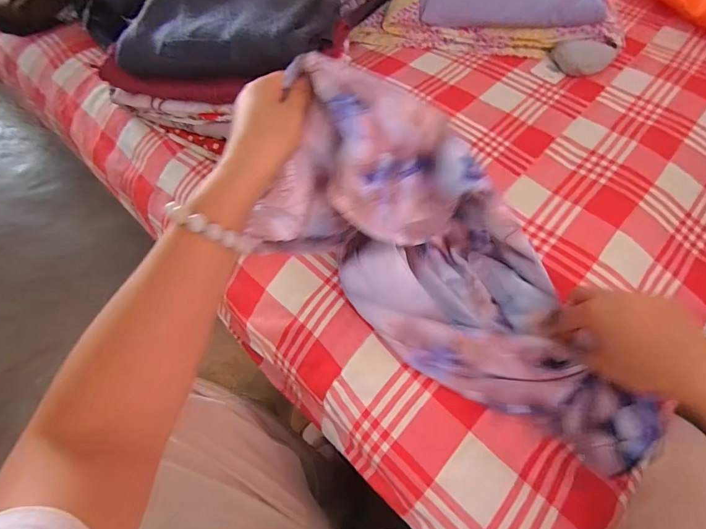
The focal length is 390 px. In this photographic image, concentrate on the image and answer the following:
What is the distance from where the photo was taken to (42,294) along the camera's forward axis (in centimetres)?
127.0

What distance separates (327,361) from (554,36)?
0.657 meters

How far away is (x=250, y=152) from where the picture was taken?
1.007ft

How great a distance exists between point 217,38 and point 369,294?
376 millimetres

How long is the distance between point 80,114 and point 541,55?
2.736ft

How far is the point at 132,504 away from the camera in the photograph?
26.2 centimetres

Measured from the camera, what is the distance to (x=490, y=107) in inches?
23.84

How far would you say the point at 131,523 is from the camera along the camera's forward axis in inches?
10.29

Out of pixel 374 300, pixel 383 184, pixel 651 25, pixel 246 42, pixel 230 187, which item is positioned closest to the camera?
pixel 230 187

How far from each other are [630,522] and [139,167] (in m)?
0.792

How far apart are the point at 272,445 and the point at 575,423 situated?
1.187 ft

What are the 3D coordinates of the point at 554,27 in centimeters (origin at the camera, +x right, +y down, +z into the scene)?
(34.0, -39.9, 64.4)

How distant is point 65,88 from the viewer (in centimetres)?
74.4

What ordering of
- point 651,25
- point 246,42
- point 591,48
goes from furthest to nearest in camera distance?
point 651,25
point 591,48
point 246,42

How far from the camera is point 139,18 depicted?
1.765 ft

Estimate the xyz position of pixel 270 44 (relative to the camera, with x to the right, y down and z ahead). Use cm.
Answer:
(-10.1, -27.1, 47.0)

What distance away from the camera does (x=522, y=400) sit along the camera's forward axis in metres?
0.353

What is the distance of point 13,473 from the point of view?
0.230 m

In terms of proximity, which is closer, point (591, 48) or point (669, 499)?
point (669, 499)

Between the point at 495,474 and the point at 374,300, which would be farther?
the point at 374,300

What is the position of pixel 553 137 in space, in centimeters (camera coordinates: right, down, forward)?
(29.1, -18.5, 56.0)

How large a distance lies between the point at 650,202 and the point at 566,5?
14.66 inches

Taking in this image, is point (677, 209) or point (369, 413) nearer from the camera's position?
point (369, 413)
